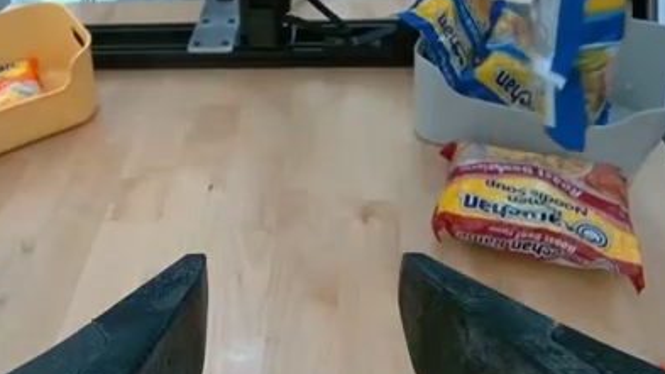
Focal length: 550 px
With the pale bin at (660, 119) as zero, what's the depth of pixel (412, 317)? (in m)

-0.317 m

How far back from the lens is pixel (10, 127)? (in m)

0.463 m

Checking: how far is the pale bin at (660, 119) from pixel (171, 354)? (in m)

0.432 m

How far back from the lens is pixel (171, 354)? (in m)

0.074 m

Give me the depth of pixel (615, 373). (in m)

0.066 m

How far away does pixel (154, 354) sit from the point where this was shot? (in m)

0.067 m

